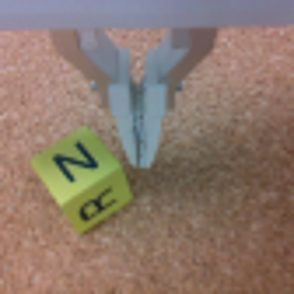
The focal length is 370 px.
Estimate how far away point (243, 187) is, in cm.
19.7
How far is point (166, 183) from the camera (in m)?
0.205
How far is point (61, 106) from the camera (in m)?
0.250
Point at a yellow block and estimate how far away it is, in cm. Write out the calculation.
Pixel: (85, 180)
Edge pixels: (59, 140), (110, 216)
Span in the image = sqrt((110 - 59)^2 + (216 - 140)^2) = 92 px
Physical span: about 4.7 cm
Depth = focal length * physical span / span in the image = 370 * 4.7 / 92 = 18.9 cm
